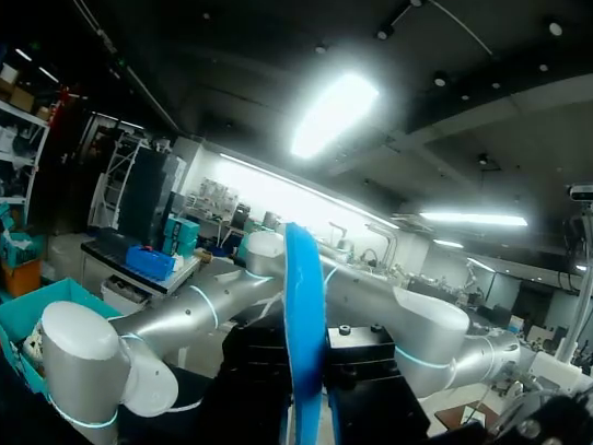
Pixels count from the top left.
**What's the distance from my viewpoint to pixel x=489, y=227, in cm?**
Depth: 321.8 cm.

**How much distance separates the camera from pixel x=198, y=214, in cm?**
Roughly 508.5 cm.

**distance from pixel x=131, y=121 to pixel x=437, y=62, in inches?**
Approximately 210.3 in.

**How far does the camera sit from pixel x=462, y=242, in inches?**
Roughly 168.2 in from the viewpoint.

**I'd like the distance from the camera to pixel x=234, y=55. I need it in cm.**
Close to 196.9 cm.

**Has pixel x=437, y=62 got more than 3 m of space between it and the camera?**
nope

